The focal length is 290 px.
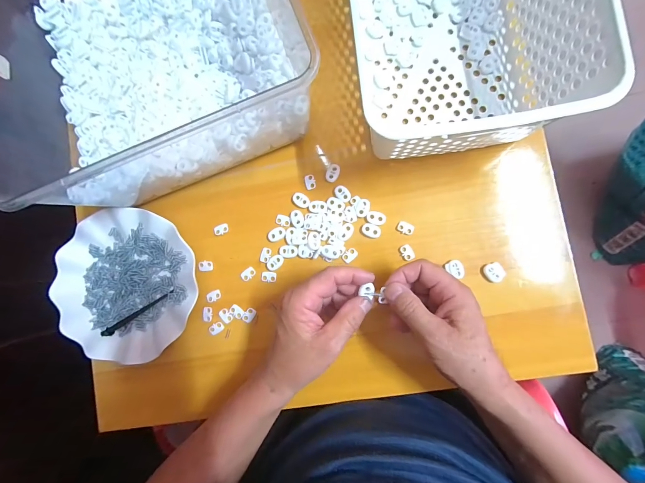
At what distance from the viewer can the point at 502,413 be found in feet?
0.802

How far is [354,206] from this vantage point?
35.0cm

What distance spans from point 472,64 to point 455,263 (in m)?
0.239

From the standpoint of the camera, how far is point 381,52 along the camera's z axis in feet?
1.172

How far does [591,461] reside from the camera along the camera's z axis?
247mm

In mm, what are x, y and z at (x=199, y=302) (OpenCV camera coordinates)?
(-154, 76, 361)

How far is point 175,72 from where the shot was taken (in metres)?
0.352

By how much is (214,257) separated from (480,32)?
421 millimetres

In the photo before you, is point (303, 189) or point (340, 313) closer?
point (340, 313)

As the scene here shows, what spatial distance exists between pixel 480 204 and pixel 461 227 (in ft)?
0.112

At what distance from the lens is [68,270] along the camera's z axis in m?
0.362

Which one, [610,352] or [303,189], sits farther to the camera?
[610,352]

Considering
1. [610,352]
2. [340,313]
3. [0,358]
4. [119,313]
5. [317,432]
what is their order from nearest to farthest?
[340,313]
[317,432]
[119,313]
[0,358]
[610,352]

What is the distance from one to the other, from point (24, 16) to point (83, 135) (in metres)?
0.172

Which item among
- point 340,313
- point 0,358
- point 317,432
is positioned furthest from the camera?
point 0,358

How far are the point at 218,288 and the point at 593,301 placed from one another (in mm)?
982

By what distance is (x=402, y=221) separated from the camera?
13.55 inches

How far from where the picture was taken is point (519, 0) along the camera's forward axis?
1.051 feet

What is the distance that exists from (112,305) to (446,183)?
44.2cm

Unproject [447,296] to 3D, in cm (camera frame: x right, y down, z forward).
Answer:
(11.4, 5.0, 26.4)

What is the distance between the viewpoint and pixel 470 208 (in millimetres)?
337

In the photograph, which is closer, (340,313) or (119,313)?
(340,313)

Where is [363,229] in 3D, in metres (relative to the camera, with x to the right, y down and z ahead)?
(0.050, -0.014, 0.347)
